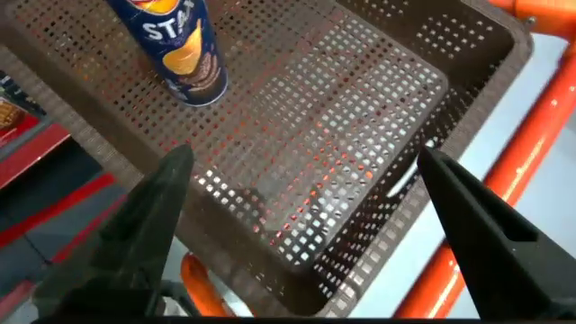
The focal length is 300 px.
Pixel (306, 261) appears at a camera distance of 10.7 in.
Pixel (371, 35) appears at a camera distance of 13.2 in.
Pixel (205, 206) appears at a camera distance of 11.0 in.
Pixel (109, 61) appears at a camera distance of 12.7 in.
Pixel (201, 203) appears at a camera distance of 11.0 in.
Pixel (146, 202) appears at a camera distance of 3.3 in.
